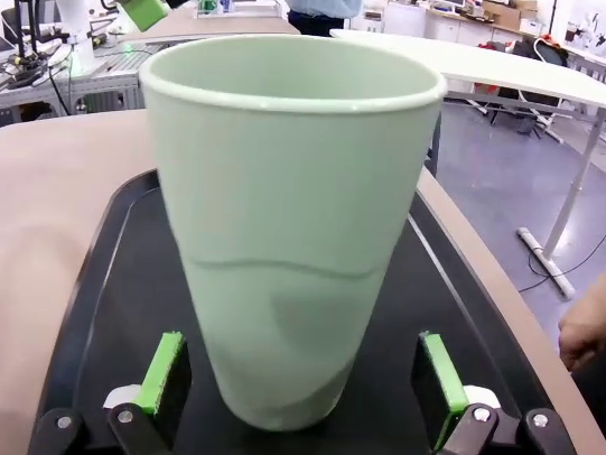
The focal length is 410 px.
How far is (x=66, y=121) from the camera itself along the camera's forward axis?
50.2 cm

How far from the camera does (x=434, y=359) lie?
0.113m

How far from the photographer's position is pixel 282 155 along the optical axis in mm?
85

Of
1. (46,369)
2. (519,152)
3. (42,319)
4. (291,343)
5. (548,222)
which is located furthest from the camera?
(519,152)

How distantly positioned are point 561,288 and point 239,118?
186.0 cm

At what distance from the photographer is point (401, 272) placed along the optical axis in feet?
0.908

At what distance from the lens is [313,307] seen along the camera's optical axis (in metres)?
0.117

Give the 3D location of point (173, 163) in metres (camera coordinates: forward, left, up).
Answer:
(0.098, 0.033, 0.016)

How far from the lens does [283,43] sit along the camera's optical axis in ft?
0.462

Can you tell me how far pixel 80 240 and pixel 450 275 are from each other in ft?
0.938

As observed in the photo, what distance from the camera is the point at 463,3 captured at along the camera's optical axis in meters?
2.870

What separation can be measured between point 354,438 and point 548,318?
1569 millimetres

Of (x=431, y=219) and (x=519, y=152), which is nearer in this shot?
(x=431, y=219)

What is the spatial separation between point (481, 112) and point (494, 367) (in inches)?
151.41

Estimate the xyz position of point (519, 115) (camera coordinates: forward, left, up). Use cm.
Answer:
(330.1, -202.2, 104.2)

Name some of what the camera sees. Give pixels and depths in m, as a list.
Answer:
- green tumbler (291,220): 0.096 m

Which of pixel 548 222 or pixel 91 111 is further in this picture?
pixel 548 222

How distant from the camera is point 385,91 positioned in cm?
13.6
